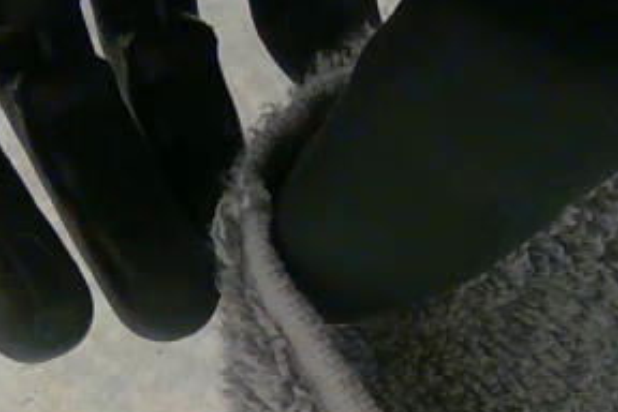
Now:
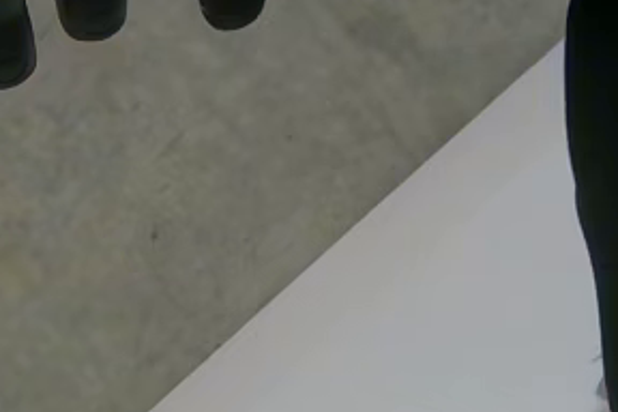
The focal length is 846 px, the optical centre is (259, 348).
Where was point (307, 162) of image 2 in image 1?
[178, 375]
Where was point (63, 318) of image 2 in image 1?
out of view
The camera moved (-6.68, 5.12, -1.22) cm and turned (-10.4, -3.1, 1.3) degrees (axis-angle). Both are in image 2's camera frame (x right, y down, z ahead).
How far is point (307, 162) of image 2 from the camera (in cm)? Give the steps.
In image 1: (178, 375)
Lens distortion: small
Corrected for the turn = (178, 375) rotated by (10.4, 3.1, -1.3) degrees = (222, 222)
Parallax in x = 222 - 307 = -85 px
Pixels from centre = 222 - 259 = -37 px
Depth = (focal length * move right - pixels from centre * move ahead) / parallax = (846 * (-6.68) - (-37) * (-1.22)) / (-85) = (-5651.28 - 45.14) / (-85) = -5696.42 / (-85) = 67.0 cm
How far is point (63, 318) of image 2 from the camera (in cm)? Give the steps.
In image 1: out of view, so can't triangulate
Depth by eye: about 64.6 cm
